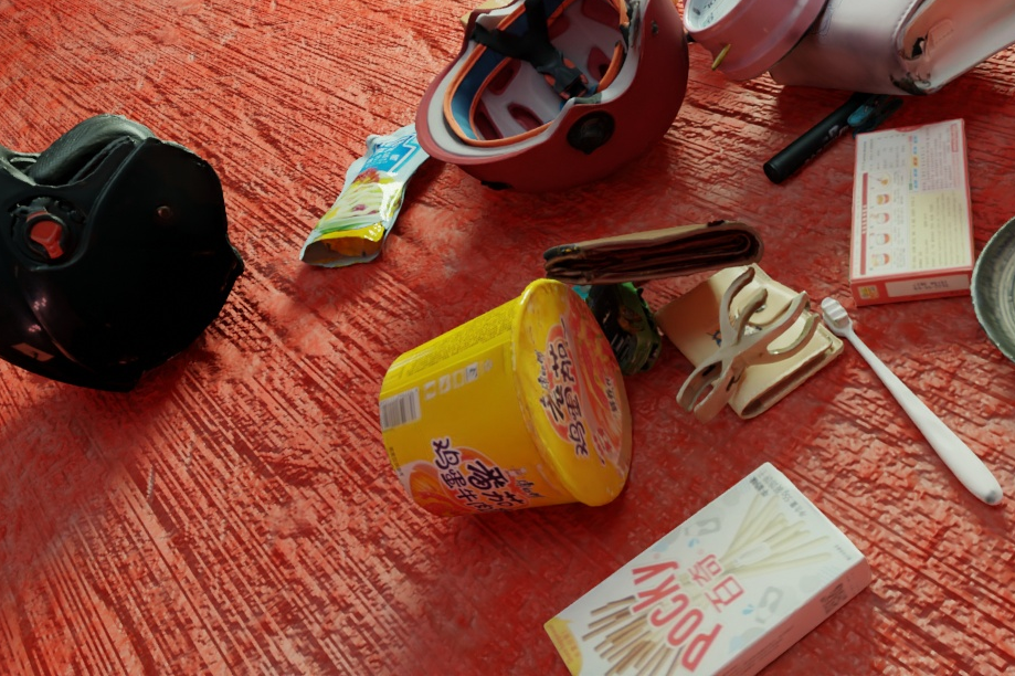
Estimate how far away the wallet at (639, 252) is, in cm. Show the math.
Endpoints: (544, 271), (761, 238)
True size ≈ 14.2 cm
Size in pixels = √((761 − 544)² + (271 − 238)²) = 219 px
Focal length ≈ 1010 px
Distance from the camera = focal length × true size / size in pixels = 1010 × 14.2 / 219 = 65.5 cm
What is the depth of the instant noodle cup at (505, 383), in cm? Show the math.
Endpoints: (378, 400), (628, 400)
True size ≈ 15.3 cm
Size in pixels = 628 − 378 = 250 px
Distance from the camera = focal length × true size / size in pixels = 1010 × 15.3 / 250 = 61.8 cm
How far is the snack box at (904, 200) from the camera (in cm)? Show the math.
Endpoints: (910, 127), (910, 300)
True size ≈ 11.8 cm
Size in pixels = 300 − 127 = 173 px
Distance from the camera = focal length × true size / size in pixels = 1010 × 11.8 / 173 = 68.9 cm
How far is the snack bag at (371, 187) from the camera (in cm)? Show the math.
Endpoints: (413, 125), (328, 267)
True size ≈ 15.7 cm
Size in pixels = √((413 − 328)² + (267 − 125)²) = 165 px
Distance from the camera = focal length × true size / size in pixels = 1010 × 15.7 / 165 = 96.1 cm
